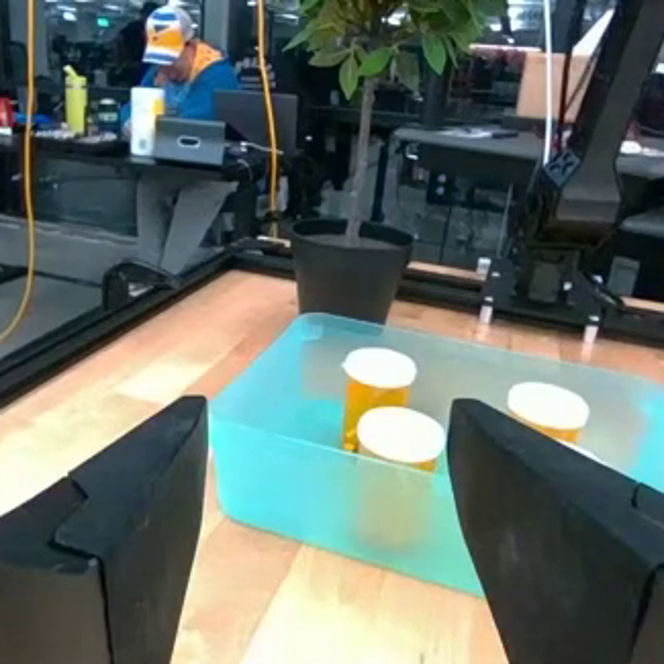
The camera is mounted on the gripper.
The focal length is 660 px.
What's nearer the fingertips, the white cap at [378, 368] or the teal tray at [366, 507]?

the teal tray

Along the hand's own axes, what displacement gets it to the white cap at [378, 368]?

right 59 mm; down 120 mm; forward 291 mm

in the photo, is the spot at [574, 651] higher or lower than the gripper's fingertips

lower

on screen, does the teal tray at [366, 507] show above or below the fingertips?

below

